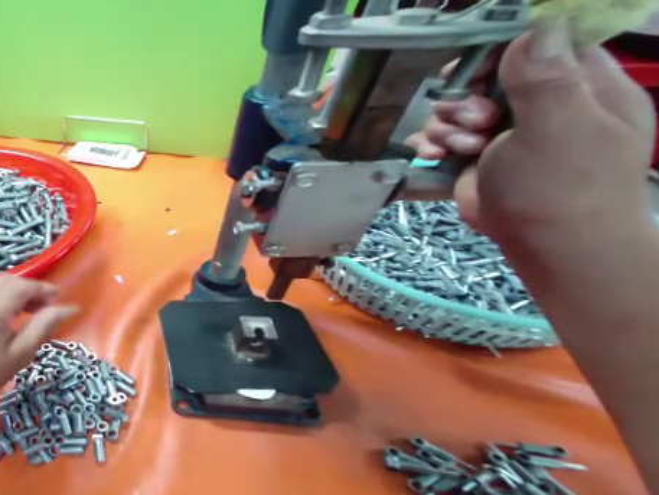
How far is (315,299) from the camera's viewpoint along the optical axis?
0.561 metres

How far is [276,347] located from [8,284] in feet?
0.841

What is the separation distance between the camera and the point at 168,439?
380 mm

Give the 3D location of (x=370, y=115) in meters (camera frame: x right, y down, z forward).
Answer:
(0.018, -0.077, 0.239)

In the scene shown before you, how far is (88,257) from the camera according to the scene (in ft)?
1.653

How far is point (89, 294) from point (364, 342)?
264 millimetres

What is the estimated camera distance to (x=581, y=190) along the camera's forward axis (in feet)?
0.858

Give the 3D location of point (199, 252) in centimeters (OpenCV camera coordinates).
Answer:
(-13.1, 1.1, 56.6)

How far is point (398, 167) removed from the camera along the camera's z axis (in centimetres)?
27.2

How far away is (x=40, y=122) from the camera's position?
0.647 meters

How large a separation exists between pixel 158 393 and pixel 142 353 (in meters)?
0.049

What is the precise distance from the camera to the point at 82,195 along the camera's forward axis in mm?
453

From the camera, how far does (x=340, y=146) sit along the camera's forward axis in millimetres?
253

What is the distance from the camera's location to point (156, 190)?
0.646 metres

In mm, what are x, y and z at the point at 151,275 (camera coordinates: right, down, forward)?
(-173, 48, 513)
